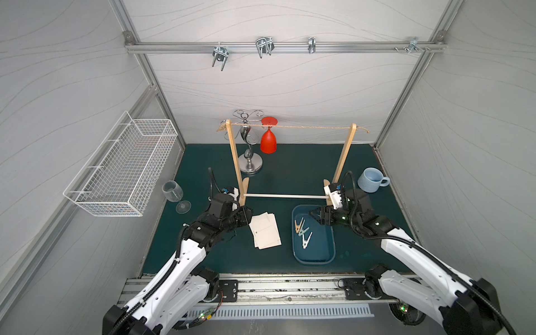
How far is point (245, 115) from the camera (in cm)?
89.5
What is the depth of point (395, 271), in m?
0.64
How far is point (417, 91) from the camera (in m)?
0.95
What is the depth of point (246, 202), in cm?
99.0
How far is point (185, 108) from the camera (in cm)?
105.7
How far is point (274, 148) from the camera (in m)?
1.03
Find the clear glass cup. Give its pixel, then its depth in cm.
(173, 192), 88.2 cm
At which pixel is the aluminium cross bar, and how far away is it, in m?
(263, 45), 0.785 m
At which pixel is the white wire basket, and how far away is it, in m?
(132, 157), 0.751 m
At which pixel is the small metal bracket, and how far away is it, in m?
(311, 47), 0.800 m
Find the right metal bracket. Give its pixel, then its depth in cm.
(413, 46), 79.3 cm
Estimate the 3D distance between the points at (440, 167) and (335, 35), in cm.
67.6
